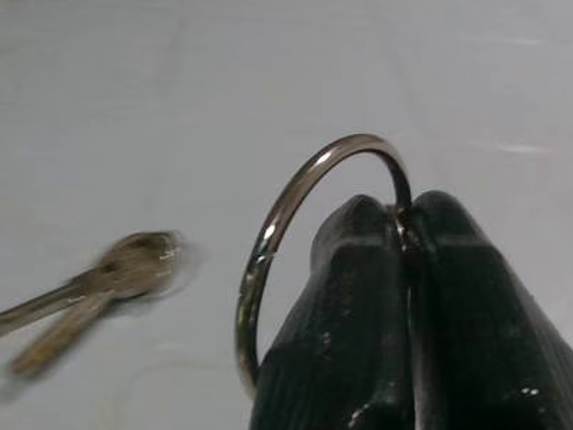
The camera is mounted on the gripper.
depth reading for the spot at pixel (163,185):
20.8 cm
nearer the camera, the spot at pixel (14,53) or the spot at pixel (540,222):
the spot at pixel (540,222)
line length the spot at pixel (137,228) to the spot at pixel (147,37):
13.9 cm
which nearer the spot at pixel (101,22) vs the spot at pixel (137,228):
the spot at pixel (137,228)
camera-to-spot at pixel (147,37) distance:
29.3 cm
